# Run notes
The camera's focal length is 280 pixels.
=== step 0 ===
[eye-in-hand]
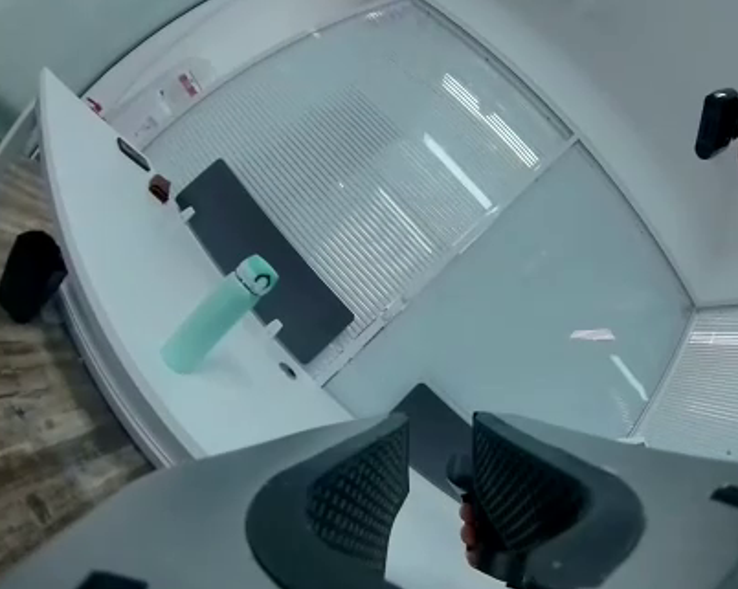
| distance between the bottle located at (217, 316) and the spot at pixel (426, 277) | 0.728 metres |
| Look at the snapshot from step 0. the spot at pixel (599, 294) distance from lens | 0.969 metres |
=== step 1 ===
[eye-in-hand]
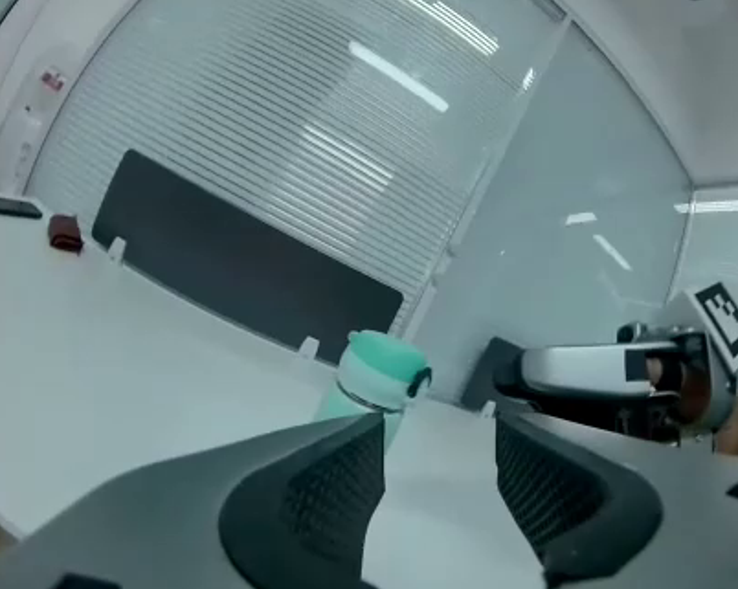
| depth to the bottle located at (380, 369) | 0.191 metres |
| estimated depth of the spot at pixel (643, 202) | 0.834 metres |
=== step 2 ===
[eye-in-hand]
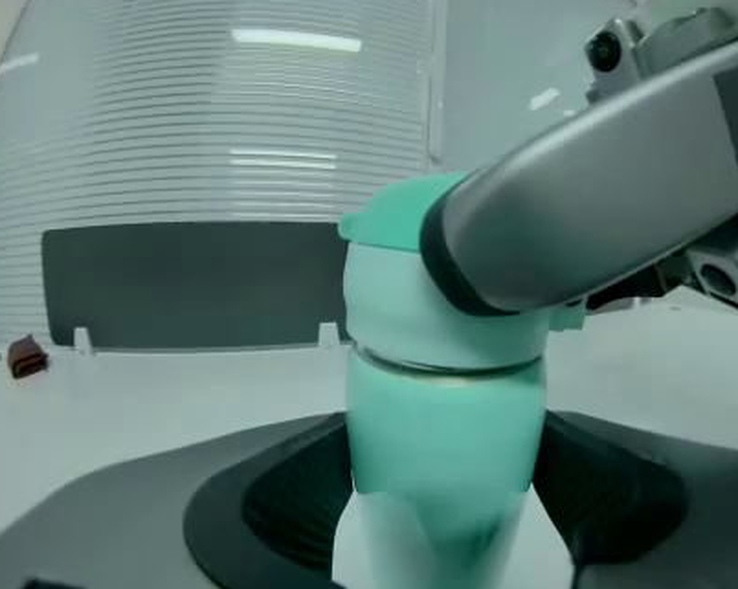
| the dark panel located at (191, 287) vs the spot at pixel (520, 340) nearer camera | the spot at pixel (520, 340) |
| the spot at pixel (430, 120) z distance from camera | 0.580 metres |
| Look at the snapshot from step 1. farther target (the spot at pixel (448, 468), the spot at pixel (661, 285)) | the spot at pixel (661, 285) |
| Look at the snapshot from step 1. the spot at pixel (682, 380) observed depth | 0.097 metres |
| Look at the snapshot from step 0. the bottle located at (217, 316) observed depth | 0.439 metres |
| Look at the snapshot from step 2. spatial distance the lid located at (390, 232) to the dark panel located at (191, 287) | 0.598 metres |
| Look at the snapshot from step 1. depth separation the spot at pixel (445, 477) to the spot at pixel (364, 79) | 0.233 metres |
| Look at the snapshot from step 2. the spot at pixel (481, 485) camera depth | 0.062 metres |
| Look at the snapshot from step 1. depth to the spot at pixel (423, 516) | 0.329 metres |
